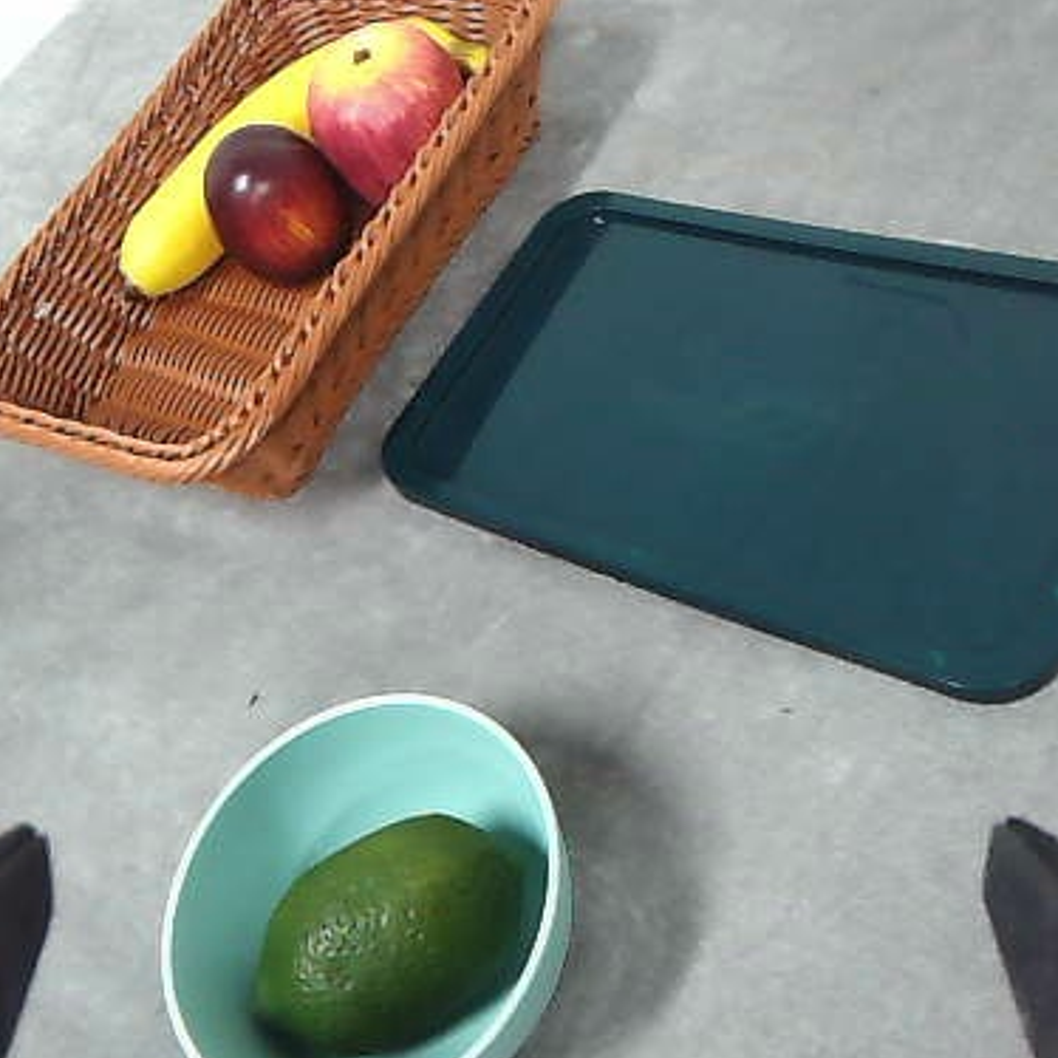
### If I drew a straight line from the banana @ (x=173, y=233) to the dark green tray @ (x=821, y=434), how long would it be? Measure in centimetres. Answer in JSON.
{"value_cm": 31.3}

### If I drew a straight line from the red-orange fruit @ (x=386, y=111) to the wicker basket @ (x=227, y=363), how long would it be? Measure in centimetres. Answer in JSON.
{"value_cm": 13.1}

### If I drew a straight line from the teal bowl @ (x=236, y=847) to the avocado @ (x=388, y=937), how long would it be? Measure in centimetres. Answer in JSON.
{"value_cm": 6.6}

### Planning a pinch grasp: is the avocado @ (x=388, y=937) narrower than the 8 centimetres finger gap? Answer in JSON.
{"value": true}

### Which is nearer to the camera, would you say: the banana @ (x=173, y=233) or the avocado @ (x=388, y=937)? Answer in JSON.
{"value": "avocado"}

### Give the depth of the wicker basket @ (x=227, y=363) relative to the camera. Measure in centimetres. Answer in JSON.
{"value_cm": 57.2}

